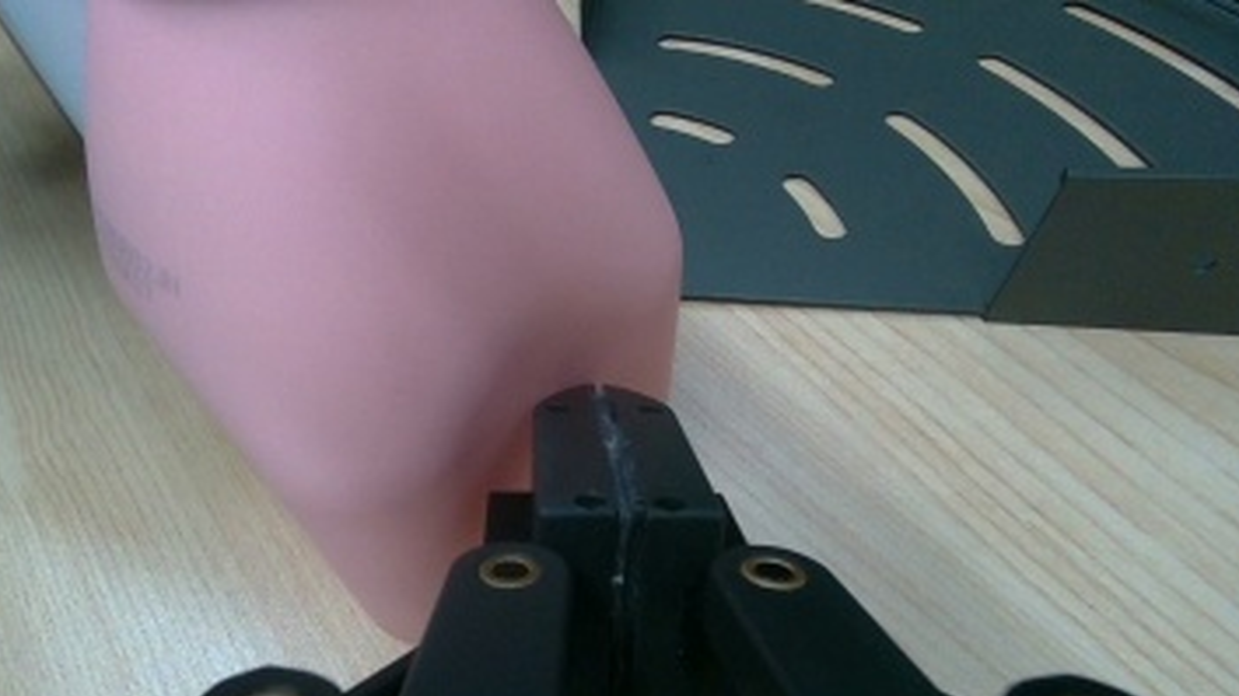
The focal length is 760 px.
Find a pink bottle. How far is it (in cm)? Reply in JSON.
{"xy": [376, 264], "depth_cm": 8.7}
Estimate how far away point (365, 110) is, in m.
0.084
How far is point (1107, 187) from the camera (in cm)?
13.8
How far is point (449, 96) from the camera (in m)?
0.087
